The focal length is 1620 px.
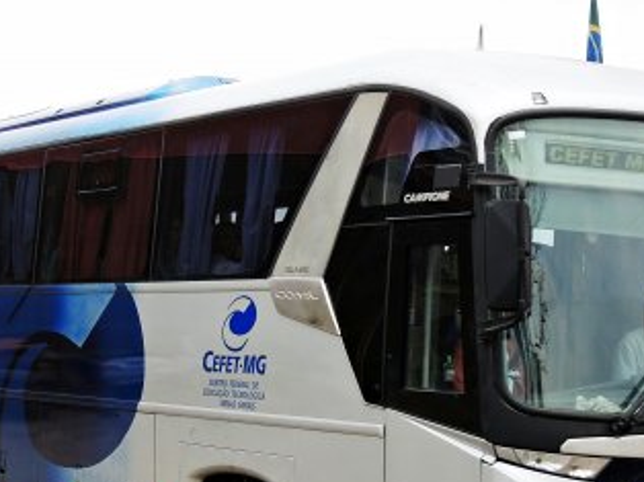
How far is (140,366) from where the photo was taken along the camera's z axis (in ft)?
32.6

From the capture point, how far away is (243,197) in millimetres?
9227

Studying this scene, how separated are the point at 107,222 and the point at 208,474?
2056mm

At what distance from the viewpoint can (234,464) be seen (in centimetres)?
901

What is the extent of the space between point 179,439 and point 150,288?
99 cm

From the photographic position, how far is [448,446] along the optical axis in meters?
7.37

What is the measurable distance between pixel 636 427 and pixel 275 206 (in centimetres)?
263

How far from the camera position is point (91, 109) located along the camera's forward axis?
11691 millimetres

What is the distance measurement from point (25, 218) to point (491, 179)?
532 centimetres

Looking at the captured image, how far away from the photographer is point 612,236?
7.43 m

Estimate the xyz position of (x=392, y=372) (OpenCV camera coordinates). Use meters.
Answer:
(0.34, 0.64, 7.83)

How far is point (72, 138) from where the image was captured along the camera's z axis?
11177 millimetres

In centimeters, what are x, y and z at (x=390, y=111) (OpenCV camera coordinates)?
(35, -65, 819)

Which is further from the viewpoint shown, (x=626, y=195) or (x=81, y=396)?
(x=81, y=396)

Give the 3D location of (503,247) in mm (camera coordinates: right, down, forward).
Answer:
(777, 26, 6926)

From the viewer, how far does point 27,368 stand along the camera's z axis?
11.3 meters

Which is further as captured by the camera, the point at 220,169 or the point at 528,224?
the point at 220,169

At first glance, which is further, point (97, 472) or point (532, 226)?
point (97, 472)

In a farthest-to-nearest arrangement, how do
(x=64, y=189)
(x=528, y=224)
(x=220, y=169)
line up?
(x=64, y=189) > (x=220, y=169) > (x=528, y=224)

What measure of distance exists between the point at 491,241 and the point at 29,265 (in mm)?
5292

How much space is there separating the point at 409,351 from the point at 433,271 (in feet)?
1.35

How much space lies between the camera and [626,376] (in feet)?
23.7

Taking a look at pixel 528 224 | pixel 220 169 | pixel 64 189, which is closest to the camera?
pixel 528 224
